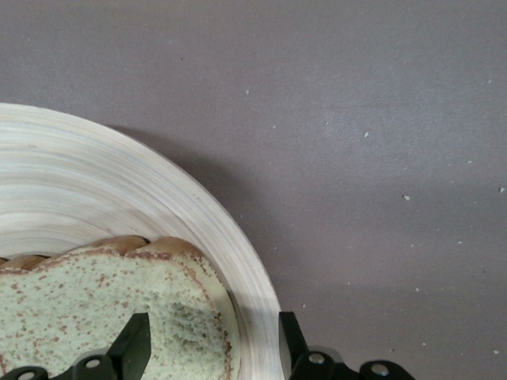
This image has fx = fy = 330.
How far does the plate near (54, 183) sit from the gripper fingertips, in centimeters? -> 11.1
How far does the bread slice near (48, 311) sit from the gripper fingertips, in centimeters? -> 9.0
